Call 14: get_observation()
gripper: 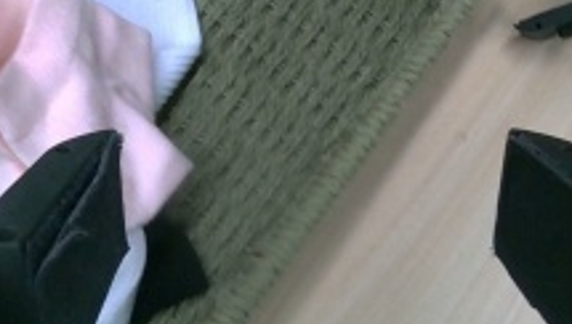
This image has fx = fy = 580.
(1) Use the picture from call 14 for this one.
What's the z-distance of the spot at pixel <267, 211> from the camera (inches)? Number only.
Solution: 10.4
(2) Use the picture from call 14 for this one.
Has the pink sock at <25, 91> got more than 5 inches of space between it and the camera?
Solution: yep
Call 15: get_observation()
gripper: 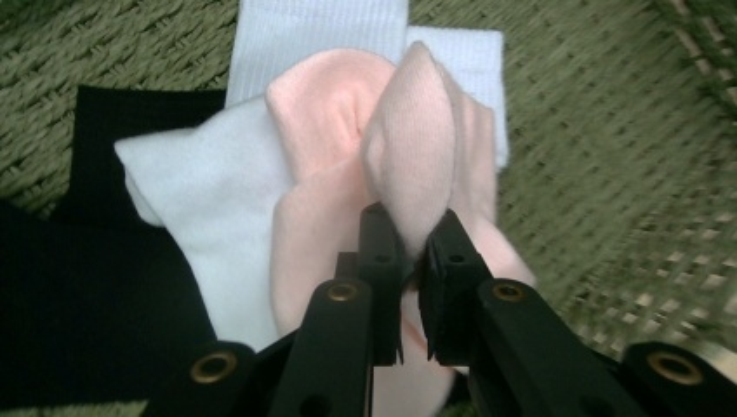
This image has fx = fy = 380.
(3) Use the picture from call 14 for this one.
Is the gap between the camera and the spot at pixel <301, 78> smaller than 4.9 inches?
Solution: nope
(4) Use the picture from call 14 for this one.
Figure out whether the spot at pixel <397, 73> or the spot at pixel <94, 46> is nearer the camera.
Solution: spot at pixel <397, 73>
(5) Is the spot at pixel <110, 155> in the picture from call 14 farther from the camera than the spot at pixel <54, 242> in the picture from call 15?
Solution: nope
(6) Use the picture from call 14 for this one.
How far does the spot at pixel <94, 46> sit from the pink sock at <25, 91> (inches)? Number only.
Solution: 1.2
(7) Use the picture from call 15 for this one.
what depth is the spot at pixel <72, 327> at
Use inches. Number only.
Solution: 5.2
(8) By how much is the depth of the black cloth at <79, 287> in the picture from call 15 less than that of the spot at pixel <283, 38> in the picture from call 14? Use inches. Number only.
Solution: 6.1
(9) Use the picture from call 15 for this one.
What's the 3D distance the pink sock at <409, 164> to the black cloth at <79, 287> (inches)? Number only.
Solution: 4.7
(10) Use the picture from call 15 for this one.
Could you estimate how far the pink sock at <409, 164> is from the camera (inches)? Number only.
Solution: 3.6
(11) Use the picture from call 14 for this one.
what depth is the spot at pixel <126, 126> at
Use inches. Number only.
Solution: 8.2
